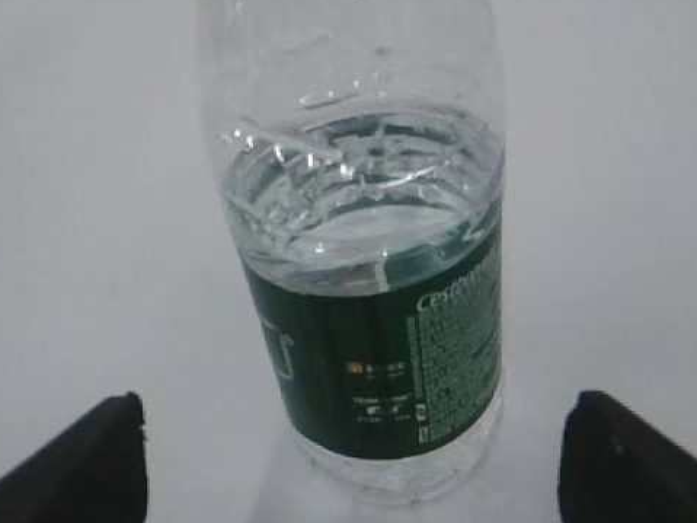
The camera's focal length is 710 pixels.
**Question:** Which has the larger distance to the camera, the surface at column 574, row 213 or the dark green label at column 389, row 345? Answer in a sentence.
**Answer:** The surface at column 574, row 213 is farther.

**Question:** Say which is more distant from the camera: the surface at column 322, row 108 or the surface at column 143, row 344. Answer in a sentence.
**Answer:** The surface at column 322, row 108 is farther.

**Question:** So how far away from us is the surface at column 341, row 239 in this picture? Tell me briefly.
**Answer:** 13.6 cm or so.

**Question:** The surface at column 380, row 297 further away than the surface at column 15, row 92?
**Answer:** no

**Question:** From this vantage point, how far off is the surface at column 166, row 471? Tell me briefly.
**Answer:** 20.4 cm.

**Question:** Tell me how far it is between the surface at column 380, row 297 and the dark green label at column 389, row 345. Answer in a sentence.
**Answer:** It's about 1.3 cm.

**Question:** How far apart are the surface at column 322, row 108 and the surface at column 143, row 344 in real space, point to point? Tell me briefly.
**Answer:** About 15.4 cm, straight-line.

